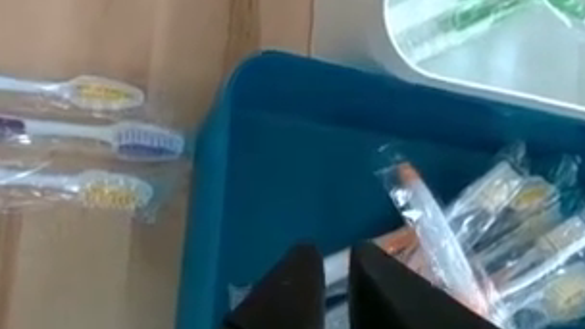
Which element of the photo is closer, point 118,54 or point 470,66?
point 118,54

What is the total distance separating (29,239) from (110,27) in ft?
0.318

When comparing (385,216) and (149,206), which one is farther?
(385,216)

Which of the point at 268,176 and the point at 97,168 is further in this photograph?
the point at 268,176

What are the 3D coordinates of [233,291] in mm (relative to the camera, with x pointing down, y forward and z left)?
(56, 279, 26)

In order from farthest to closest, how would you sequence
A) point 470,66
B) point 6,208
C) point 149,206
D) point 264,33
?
point 470,66 → point 264,33 → point 149,206 → point 6,208

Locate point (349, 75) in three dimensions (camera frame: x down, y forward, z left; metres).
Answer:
(-0.035, 0.250, -0.022)

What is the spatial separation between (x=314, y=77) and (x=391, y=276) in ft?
0.559

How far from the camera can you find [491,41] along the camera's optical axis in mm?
356

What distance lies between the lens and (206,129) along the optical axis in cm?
25.9

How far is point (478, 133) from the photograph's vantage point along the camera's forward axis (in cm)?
31.4

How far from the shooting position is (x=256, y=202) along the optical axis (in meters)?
0.292

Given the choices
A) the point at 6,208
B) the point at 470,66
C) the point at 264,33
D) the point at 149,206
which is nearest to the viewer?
the point at 6,208

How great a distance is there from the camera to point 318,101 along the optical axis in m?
0.279

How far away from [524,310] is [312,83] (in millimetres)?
158

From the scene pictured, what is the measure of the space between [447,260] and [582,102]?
15.9 centimetres

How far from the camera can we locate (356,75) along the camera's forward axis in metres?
0.249

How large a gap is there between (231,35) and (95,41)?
0.063m

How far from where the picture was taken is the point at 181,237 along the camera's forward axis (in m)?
0.279

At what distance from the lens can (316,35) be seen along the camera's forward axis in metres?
0.309

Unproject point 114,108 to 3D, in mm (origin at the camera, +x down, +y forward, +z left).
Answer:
(-24, 272, 77)

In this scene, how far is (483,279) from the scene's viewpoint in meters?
0.295

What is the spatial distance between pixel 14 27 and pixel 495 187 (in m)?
0.238
